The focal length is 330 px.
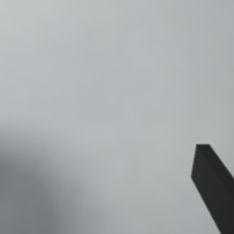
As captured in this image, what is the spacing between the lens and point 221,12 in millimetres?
235

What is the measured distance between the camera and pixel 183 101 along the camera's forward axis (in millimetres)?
195

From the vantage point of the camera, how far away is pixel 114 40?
0.648 feet

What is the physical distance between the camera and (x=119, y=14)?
0.207 meters

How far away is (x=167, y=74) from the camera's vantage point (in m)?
0.199

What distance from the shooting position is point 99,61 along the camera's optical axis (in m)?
0.188

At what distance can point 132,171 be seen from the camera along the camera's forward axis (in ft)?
0.550

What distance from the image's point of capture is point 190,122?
190 mm

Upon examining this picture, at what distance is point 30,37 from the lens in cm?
18.1

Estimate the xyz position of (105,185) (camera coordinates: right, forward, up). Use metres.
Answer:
(-0.006, 0.160, -0.033)
